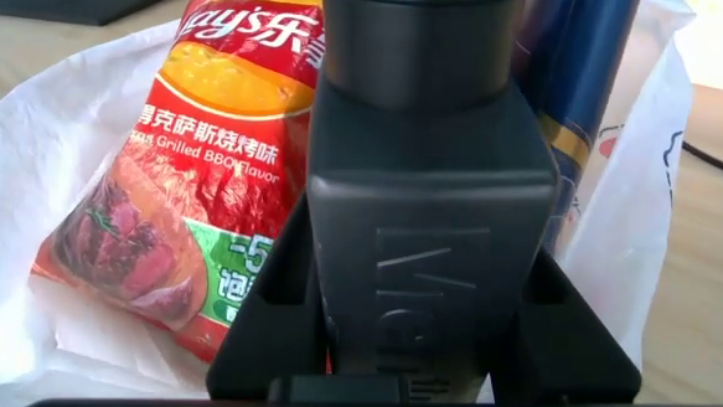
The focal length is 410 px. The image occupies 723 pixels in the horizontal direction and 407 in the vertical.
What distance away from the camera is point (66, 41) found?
461mm

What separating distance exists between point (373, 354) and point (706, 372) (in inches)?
6.91

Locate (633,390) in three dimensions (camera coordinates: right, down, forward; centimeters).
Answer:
(4.4, 3.0, 6.4)

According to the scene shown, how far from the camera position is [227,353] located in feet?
0.234

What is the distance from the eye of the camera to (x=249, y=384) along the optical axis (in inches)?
2.63

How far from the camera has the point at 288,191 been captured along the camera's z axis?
129 mm

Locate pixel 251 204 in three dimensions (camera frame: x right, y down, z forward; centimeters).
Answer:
(-3.5, 0.0, 12.8)

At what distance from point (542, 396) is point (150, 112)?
0.449ft

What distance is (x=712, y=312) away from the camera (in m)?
0.194

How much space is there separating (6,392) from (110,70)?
0.475 feet

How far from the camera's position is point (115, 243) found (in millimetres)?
138

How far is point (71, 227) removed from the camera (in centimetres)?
14.5

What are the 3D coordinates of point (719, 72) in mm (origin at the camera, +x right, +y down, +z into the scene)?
(347, -127, 381)

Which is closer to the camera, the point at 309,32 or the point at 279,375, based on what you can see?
the point at 279,375

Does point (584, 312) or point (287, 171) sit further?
point (287, 171)

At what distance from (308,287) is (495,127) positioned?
0.049m

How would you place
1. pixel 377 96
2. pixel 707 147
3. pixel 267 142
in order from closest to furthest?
pixel 377 96 → pixel 267 142 → pixel 707 147

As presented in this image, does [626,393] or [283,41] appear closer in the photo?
[626,393]

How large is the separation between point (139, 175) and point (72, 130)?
9.1 centimetres

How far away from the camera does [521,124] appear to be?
0.062m

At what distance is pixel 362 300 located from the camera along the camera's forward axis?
0.070m

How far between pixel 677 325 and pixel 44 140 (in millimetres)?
304

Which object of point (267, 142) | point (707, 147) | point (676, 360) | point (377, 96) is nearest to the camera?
point (377, 96)
